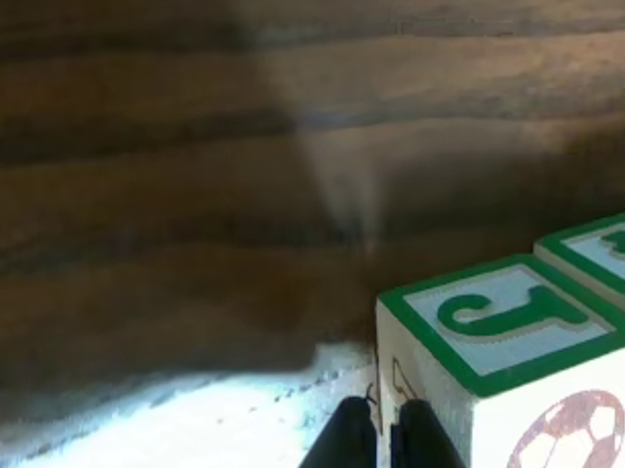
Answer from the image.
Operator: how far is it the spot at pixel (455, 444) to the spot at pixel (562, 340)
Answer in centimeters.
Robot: Close to 2 cm.
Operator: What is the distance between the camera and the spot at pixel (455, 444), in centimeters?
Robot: Approximately 9 cm.
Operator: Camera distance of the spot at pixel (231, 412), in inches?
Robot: The camera is 4 in from the spot at pixel (231, 412).
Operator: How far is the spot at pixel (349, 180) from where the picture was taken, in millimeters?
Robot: Roughly 96 mm from the viewpoint.
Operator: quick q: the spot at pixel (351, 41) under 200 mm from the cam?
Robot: yes
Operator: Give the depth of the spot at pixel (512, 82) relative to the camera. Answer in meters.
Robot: It's roughly 0.10 m from the lens.
